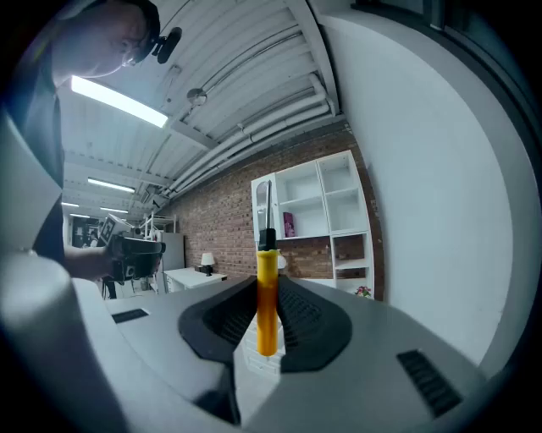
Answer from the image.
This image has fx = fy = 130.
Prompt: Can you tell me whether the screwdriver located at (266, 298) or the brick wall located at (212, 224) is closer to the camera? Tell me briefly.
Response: the screwdriver

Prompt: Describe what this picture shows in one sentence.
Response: A gripper holds a yellow-handled screwdriver in a room with a brick wall and white shelving, while a person stands at the left.

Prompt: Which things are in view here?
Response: screwdriver, gripper, person, white shelving, brick wall, lamps, ceiling lights

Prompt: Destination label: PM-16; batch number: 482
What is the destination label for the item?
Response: PM-16

